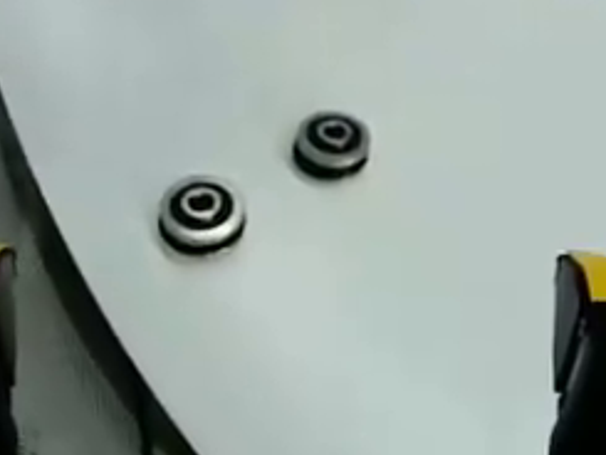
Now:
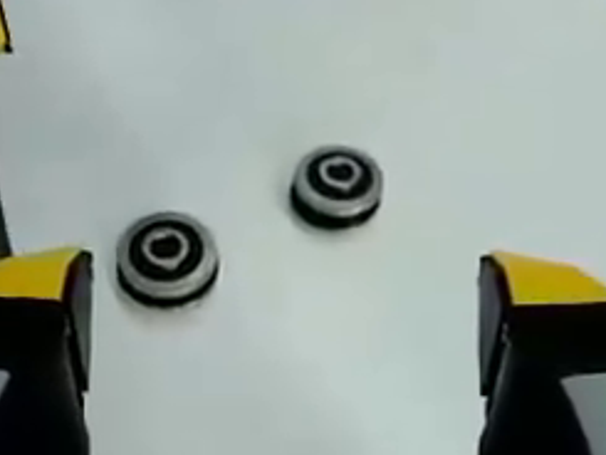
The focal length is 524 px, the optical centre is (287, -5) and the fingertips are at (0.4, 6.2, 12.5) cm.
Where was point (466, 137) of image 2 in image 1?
[437, 100]
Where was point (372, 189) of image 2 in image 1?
[362, 144]
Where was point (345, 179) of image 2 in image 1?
[339, 137]
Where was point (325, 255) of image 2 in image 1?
[330, 203]
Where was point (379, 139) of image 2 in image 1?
[362, 105]
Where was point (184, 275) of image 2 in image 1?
[218, 225]
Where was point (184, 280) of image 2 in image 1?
[218, 230]
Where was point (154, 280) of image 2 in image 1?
[194, 231]
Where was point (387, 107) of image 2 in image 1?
[365, 78]
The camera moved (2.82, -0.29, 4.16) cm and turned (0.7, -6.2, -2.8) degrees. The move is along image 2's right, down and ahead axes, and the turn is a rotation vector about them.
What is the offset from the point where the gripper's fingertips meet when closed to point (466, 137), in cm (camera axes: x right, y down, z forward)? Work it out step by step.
In image 1: (437, 100)
Lens distortion: too large to triangulate
Depth by eye ≈ 28.6 cm
Right of the camera ≈ 10.4 cm
Down from the camera ≈ 8.3 cm
From the fingertips = (right, down, depth) - fingertips = (10.4, 8.3, 28.6) - (0.4, 6.2, 12.5) = (10.0, 2.1, 16.1) cm
Would the fingertips close on that exact spot? no
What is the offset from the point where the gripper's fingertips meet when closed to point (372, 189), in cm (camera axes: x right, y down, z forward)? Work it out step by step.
In image 1: (362, 144)
Lens distortion: noticeable, but triangulation still works here
Corrected for the turn = (362, 144) rotated by (-0.7, 6.2, 2.8) degrees = (414, 159)
Parallax in x = 414 - 372 = 42 px
Pixels from centre = 414 - 287 = 127 px
Depth = (focal length × move right - pixels from centre × move ahead) / parallax = (524 × 2.82 - 127 × 4.16) / 42 = (1477.68 - 528.32) / 42 = 949.36 / 42 = 22.6 cm
Right of the camera ≈ 3.9 cm
Down from the camera ≈ 8.9 cm
From the fingertips = (right, down, depth) - fingertips = (3.9, 8.9, 22.6) - (0.4, 6.2, 12.5) = (3.5, 2.7, 10.1) cm
Would the fingertips close on that exact spot? no
